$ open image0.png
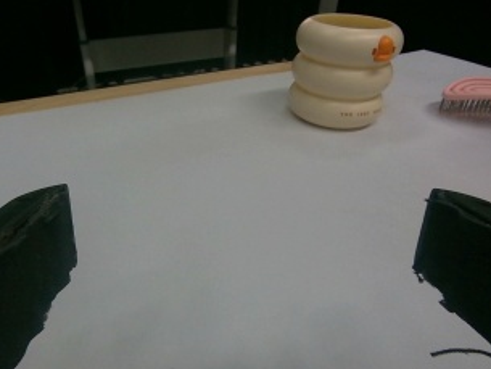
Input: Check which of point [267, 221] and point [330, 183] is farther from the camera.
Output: Point [330, 183]
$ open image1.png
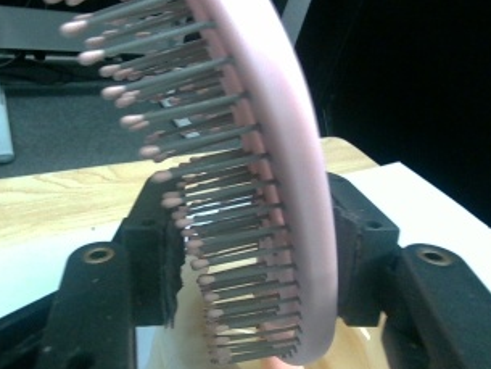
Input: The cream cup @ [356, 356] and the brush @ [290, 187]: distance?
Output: Roughly 5.7 inches
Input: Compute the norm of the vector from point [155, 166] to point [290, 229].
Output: Roughly 12.0 inches
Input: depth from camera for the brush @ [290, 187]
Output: Roughly 2.7 inches
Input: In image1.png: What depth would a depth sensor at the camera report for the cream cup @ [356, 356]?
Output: Roughly 6.9 inches
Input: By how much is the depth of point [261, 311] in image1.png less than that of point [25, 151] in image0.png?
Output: 8.6 inches
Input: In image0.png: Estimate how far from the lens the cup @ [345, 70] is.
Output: Roughly 13.5 inches
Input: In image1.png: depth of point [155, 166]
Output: Roughly 14.1 inches
